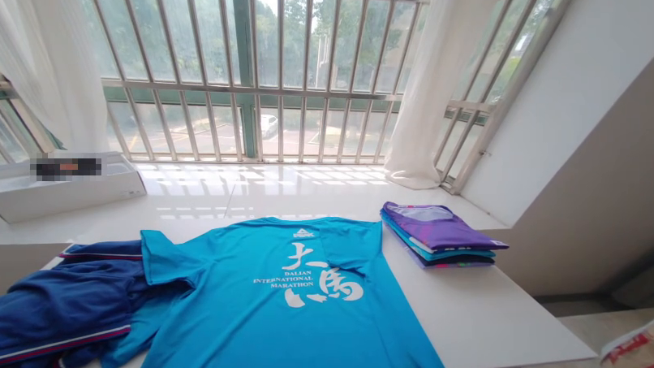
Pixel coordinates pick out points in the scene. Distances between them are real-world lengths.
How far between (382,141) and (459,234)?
2.856 feet

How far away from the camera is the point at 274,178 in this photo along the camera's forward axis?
51.69 inches

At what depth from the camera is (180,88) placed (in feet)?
3.344

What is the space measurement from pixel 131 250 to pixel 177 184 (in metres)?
0.991

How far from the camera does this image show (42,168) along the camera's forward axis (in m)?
0.796

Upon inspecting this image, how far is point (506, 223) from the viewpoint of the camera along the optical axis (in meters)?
0.853

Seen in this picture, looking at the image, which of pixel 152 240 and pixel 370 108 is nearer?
pixel 152 240

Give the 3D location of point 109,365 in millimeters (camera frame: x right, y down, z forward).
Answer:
(-281, 309, 285)

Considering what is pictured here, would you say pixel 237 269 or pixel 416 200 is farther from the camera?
pixel 416 200

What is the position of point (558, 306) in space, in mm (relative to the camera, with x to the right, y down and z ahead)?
(1142, 801, 1231)

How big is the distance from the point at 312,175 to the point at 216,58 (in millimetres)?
740

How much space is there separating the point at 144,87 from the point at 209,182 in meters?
0.590

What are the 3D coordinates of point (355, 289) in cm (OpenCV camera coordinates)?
(5.3, 25.5, 44.4)

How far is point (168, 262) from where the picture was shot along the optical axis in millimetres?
421

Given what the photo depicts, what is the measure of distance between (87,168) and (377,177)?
4.570 ft

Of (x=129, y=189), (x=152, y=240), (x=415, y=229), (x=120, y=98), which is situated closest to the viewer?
(x=152, y=240)

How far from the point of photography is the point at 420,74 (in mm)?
1017

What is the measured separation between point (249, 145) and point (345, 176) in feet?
1.732

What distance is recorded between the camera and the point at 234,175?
1.288 meters

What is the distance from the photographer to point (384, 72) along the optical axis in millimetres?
1140

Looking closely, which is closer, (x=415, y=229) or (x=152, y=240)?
(x=152, y=240)

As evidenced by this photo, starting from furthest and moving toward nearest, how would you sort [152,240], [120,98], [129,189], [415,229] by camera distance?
[120,98] → [129,189] → [415,229] → [152,240]

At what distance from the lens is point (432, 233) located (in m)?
0.531
